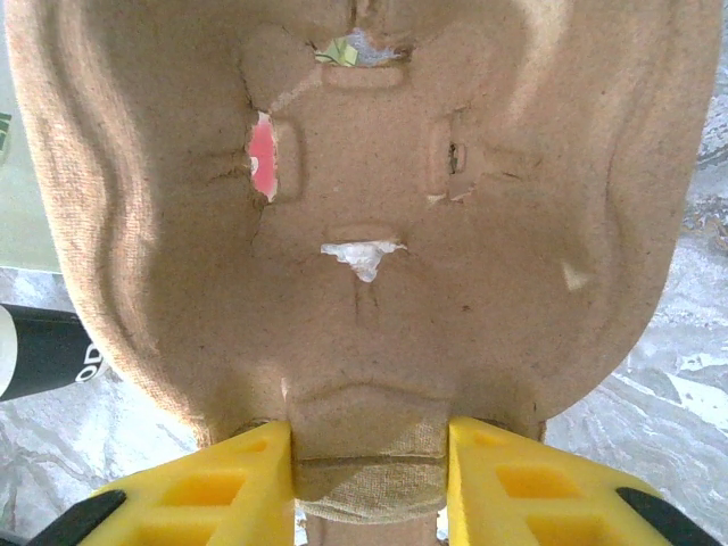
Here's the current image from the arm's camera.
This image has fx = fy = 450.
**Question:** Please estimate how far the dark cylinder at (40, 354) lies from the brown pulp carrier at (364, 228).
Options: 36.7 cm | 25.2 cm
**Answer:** 36.7 cm

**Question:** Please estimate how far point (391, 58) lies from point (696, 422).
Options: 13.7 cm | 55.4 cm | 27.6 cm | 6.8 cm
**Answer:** 27.6 cm

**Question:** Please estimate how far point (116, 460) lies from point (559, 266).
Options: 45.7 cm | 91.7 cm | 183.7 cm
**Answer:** 45.7 cm

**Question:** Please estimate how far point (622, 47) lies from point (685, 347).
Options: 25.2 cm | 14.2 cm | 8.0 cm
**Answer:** 25.2 cm

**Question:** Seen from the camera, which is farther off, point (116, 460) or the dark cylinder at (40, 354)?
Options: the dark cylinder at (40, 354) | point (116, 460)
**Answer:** point (116, 460)

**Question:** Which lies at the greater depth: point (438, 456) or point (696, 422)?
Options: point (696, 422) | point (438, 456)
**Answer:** point (696, 422)

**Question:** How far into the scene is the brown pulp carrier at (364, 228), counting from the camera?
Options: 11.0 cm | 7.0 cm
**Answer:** 11.0 cm

